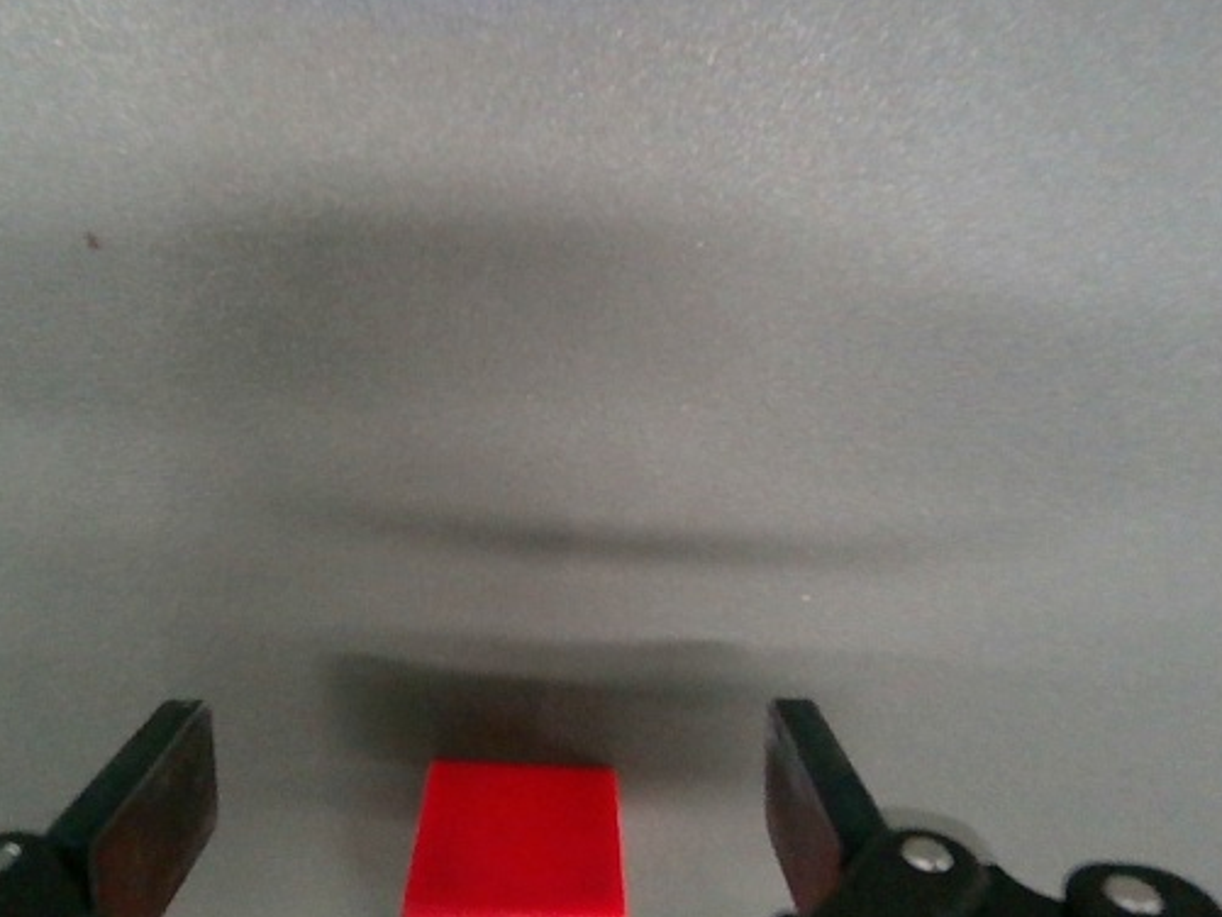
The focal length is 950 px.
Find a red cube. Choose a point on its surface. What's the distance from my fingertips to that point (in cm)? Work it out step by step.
Where the fingertips would meet: at (471, 744), depth: about 16.4 cm
Red cube: at (513, 898), depth: about 14.4 cm
Ahead = object depth - fingertip depth = 14.4 - 16.4 = -2.0 cm
Right of the fingertips: about 0.8 cm
Down from the fingertips: about 1.6 cm
Total distance = sqrt(ahead^2 + right^2 + down^2) = sqrt((-2.0)^2 + 0.8^2 + 1.6^2) = 2.7 cm
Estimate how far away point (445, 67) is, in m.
0.145
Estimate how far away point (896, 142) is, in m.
0.148
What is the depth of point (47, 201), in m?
0.150
